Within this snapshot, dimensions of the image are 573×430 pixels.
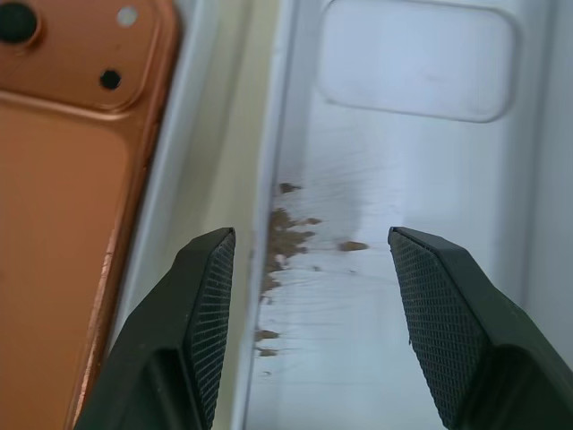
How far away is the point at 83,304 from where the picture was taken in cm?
10.5

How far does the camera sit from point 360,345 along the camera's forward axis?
0.410 feet

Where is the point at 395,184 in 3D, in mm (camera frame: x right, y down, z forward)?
(41, -11, 128)

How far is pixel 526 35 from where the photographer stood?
12.9cm

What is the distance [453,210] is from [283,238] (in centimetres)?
6.2

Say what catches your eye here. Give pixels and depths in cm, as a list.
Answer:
- lid [421,179]: 12.8 cm

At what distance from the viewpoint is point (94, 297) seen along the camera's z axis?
10.5cm

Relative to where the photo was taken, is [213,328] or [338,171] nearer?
[213,328]

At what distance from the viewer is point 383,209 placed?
127mm

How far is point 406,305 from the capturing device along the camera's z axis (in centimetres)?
9.6

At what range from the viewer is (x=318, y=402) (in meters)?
0.124

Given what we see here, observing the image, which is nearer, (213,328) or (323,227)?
(213,328)

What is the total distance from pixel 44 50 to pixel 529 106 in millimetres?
168

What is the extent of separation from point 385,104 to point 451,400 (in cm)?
9.8

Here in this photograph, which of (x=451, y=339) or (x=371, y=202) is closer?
(x=451, y=339)

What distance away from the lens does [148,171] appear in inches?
4.40

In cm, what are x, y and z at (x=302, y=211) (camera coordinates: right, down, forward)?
(0.7, -0.1, 12.7)
